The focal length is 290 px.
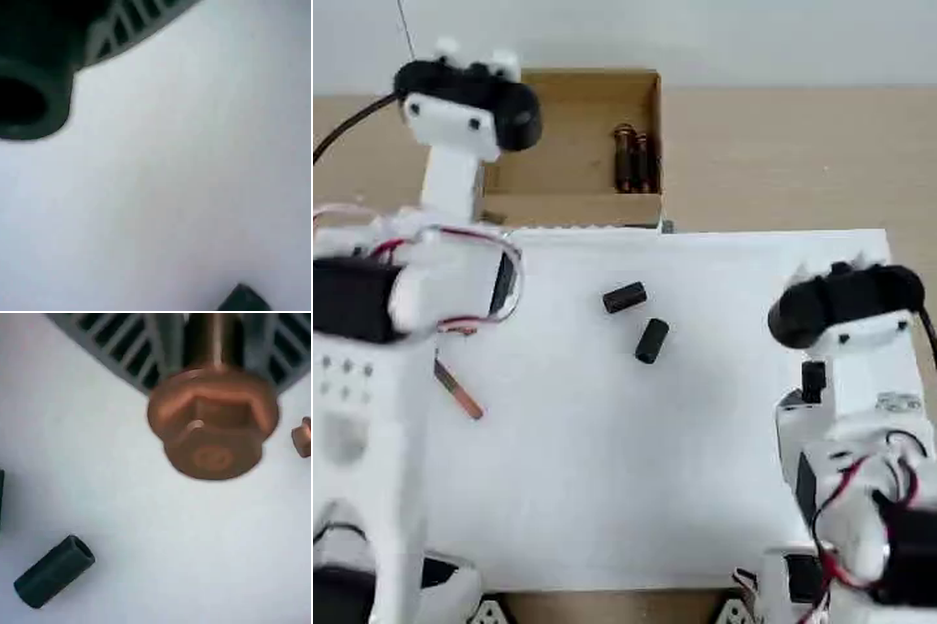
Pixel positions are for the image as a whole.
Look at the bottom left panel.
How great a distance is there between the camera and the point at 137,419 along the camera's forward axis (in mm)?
295

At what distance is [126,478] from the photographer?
292 mm

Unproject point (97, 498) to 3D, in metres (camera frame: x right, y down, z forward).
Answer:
(-0.058, 0.029, 0.289)

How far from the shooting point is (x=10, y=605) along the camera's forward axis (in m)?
0.279

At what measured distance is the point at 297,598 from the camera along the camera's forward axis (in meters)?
0.301

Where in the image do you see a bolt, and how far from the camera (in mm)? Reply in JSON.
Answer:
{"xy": [213, 426], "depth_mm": 70}

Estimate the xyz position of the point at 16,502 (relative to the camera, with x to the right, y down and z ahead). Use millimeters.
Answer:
(-137, 34, 282)

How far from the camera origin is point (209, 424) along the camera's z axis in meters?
0.070

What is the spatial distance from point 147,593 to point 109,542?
6.1 cm

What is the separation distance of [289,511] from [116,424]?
19.1 centimetres

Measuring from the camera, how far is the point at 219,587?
0.969 ft

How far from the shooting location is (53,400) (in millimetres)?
288

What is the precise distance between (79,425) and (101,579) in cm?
15.4

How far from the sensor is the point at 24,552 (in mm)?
281

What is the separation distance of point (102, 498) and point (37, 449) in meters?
0.081
